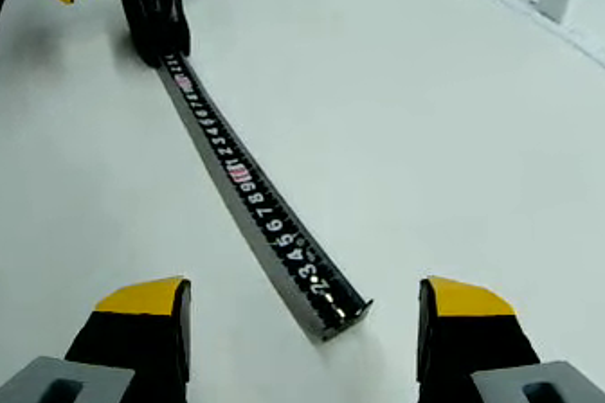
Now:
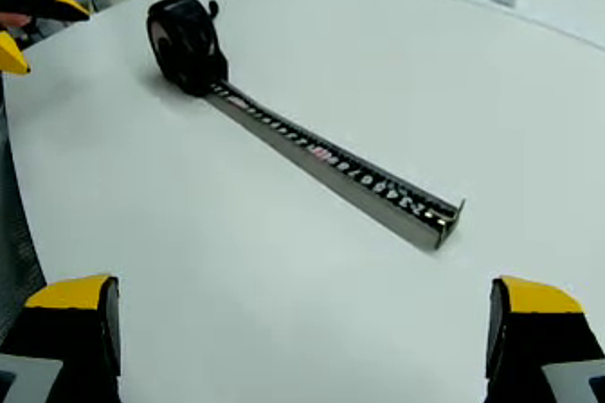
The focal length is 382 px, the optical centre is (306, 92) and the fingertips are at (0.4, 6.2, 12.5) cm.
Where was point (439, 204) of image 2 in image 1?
[346, 288]
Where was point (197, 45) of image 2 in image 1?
[151, 11]
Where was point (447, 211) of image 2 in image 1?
[352, 301]
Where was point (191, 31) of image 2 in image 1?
out of view
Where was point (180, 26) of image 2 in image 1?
out of view
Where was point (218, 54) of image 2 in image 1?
[182, 22]
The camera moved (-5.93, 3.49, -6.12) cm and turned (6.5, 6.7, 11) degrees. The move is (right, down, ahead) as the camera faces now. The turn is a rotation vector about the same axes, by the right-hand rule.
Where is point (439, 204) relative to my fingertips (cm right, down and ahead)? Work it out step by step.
In image 1: (346, 288)
Lens distortion: noticeable, but triangulation still works here
Corrected for the turn = (346, 288) rotated by (-6.5, -6.7, -11) degrees = (346, 336)
Parallax in y = 336 - 204 = 132 px
Pixels from centre = 336 - 92 = 244 px
Depth = (focal length · move down - pixels from centre · move ahead) / parallax = (382 · 3.49 - 244 · (-6.12)) / 132 = (1333.18 - (-1493.28)) / 132 = 2826.46 / 132 = 21.4 cm
Right of the camera ≈ 8.0 cm
Down from the camera ≈ 6.8 cm
Offset = (right, down, depth) - fingertips = (8.0, 6.8, 21.4) - (0.4, 6.2, 12.5) = (7.6, 0.6, 8.9) cm
Would the fingertips close on that exact spot? no
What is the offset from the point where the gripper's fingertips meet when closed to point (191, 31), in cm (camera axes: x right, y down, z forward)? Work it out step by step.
In image 1: out of view, so can't triangulate
Depth ≈ 32.2 cm
Right of the camera ≈ -10.1 cm
Down from the camera ≈ -5.4 cm
Offset = (right, down, depth) - fingertips = (-10.1, -5.4, 32.2) - (0.4, 6.2, 12.5) = (-10.5, -11.6, 19.7) cm
Would the fingertips close on that exact spot? no
